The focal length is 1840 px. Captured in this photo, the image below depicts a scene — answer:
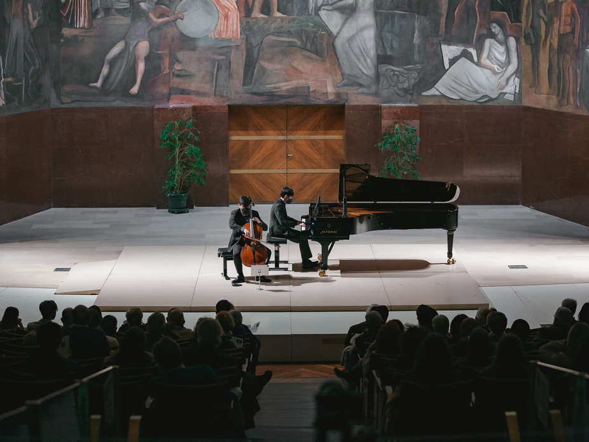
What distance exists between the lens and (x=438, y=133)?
34.5 meters

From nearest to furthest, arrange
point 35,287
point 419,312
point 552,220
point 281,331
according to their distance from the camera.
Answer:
point 419,312 → point 281,331 → point 35,287 → point 552,220

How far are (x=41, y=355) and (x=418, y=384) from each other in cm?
222

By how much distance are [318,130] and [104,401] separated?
26282 millimetres

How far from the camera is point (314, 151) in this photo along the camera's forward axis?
35500mm

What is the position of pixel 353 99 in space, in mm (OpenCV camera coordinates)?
(1105, -2263, 34314)

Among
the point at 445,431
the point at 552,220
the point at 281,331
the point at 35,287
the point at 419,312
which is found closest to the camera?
the point at 445,431

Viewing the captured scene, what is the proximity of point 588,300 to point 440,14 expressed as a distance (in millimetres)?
14334

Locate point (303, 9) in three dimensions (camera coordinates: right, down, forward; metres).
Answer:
(0.16, -3.85, 33.63)

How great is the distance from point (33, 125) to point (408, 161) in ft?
22.6

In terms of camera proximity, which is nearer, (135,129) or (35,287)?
(35,287)

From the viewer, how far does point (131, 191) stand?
3472 centimetres

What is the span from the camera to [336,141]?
35345mm

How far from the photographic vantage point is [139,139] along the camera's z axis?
34465 millimetres

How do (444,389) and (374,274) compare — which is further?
(374,274)

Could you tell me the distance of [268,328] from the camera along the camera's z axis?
60.6ft

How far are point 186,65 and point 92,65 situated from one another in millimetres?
1723

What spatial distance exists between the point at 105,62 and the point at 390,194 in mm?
11751

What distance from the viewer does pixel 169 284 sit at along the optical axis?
21.1m

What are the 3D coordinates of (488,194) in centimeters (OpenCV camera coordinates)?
(369, -51, 3494)

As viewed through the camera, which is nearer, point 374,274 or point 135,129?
point 374,274

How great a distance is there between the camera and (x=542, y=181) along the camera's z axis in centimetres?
3291

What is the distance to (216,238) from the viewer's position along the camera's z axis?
91.1 ft
